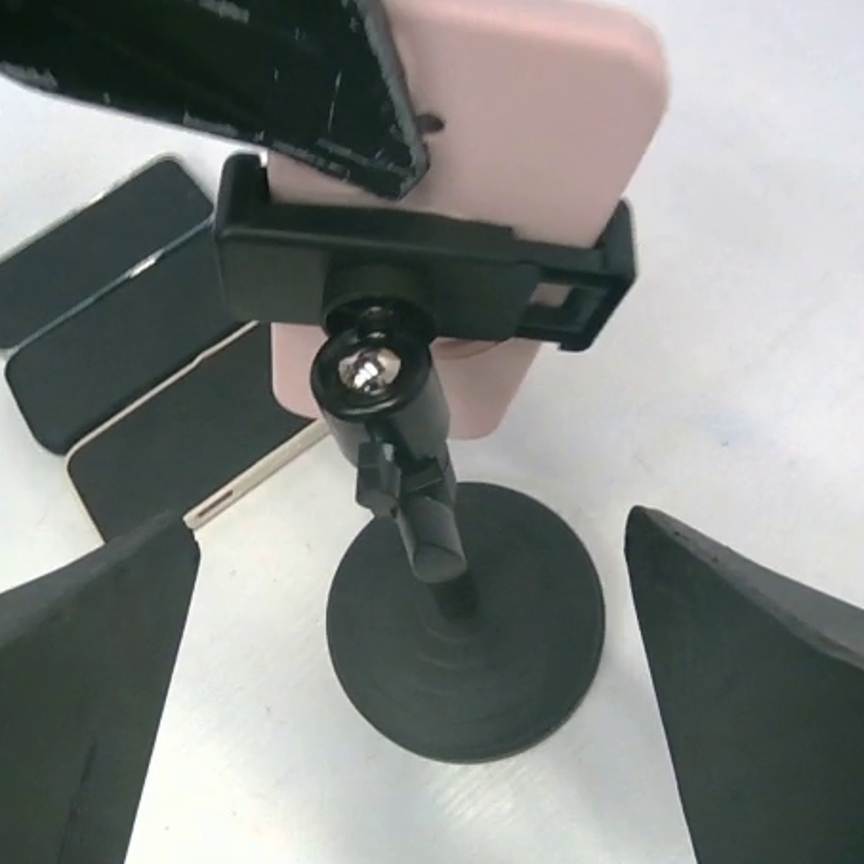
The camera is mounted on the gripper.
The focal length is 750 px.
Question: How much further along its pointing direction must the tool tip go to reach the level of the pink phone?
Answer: 2.2 in

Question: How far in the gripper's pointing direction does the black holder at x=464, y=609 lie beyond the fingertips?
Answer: 2.2 in

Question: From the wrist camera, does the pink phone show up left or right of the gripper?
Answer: right

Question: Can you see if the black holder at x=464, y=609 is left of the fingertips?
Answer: no

